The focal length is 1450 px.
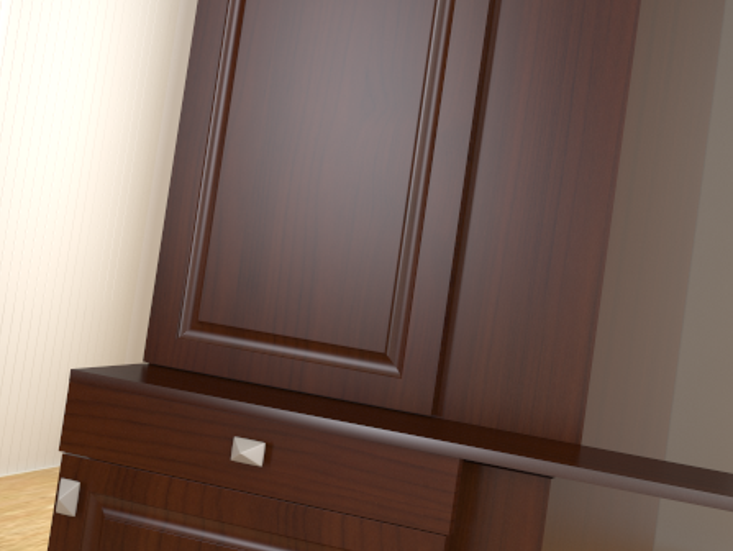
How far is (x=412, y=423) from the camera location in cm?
210

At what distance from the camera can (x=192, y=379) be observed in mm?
2275

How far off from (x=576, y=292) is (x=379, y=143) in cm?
38

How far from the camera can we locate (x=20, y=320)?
525cm

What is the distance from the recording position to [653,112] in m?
2.21

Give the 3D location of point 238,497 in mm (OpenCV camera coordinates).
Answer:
(-176, 310, 2113)

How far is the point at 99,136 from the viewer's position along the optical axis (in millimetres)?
5468

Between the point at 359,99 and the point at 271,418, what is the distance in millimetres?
505

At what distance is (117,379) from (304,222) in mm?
359

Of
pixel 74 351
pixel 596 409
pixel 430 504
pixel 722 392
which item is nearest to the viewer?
pixel 430 504

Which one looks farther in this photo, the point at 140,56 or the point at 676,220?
the point at 140,56

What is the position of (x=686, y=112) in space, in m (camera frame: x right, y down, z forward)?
(0.54, -0.28, 2.41)

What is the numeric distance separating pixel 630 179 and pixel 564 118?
0.14 meters

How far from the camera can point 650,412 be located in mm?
2460

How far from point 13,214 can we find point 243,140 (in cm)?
298

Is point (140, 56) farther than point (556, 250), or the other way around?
point (140, 56)

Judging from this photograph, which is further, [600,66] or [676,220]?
[676,220]

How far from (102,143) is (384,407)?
3.49m

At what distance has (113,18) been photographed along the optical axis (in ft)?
17.8

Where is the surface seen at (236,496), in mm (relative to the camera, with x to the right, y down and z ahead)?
(-178, 308, 2115)

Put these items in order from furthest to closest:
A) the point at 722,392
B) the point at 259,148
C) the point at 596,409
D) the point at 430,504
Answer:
1. the point at 722,392
2. the point at 259,148
3. the point at 596,409
4. the point at 430,504

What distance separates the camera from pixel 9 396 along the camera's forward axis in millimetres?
5262

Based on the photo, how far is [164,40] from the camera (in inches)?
226
